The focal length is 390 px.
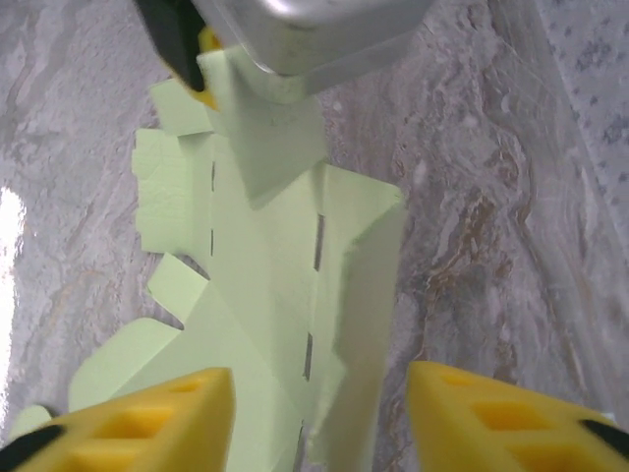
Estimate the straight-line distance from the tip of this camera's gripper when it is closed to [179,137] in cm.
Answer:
22.9

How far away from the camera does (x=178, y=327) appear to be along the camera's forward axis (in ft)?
0.978

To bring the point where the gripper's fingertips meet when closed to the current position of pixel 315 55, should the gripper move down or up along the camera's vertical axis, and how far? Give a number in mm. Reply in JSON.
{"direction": "up", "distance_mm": 69}

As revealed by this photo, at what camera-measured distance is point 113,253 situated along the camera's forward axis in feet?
1.002

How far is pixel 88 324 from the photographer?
28.6cm

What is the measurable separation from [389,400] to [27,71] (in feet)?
1.394

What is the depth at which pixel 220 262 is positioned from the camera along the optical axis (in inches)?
9.75

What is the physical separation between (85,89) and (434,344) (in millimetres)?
395

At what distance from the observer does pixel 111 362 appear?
0.276 m

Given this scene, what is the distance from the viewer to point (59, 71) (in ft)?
1.103

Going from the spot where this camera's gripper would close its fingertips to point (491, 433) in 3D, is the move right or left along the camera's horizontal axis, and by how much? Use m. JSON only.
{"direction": "right", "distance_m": 0.027}

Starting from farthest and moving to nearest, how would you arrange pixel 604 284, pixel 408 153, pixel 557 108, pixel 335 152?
pixel 557 108
pixel 604 284
pixel 408 153
pixel 335 152

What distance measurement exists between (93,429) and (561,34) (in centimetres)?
71.9

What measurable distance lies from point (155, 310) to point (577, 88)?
2.021ft

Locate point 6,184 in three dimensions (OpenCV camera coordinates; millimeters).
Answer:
(-243, -41, 298)

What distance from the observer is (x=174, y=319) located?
0.991 feet

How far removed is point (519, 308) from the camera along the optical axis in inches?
15.85

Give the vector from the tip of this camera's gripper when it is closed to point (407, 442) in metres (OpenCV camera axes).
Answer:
(0.078, 0.142, 0.234)

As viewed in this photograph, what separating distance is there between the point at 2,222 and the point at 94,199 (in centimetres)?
6.5

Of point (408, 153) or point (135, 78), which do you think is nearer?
point (135, 78)

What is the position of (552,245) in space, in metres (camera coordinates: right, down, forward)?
(0.275, 0.010, 0.443)

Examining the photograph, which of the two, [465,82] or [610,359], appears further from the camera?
[465,82]

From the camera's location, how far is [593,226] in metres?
0.471

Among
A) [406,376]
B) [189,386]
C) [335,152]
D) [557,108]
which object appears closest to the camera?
[189,386]

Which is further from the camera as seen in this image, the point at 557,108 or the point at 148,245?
the point at 557,108

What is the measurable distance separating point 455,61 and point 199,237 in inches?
15.87

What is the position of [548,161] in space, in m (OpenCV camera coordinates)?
(0.296, -0.095, 0.483)
